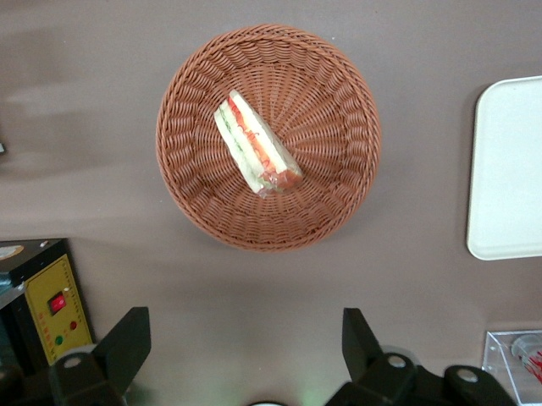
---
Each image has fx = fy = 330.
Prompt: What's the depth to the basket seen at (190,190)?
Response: 46.8 centimetres

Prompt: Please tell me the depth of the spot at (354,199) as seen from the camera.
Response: 43.9 centimetres

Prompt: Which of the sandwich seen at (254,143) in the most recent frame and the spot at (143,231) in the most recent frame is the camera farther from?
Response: the spot at (143,231) in the most recent frame

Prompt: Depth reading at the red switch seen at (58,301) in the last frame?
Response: 51.1 centimetres

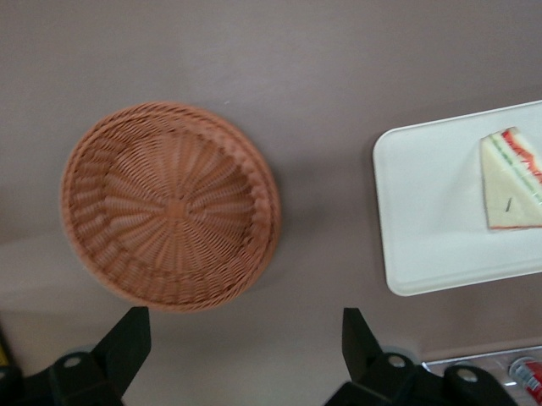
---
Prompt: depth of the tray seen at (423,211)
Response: 49.5 centimetres

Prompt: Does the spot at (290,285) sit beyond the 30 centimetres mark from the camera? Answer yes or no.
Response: yes

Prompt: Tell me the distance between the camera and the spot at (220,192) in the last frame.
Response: 47.0 centimetres

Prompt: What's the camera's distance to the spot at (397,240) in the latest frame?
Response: 50.7 centimetres

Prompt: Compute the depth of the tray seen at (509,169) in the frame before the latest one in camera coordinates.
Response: 47.4 centimetres

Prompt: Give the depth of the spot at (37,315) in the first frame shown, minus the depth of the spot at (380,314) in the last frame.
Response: -7.5 centimetres

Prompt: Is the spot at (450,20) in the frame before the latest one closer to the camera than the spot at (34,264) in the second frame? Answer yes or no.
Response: yes

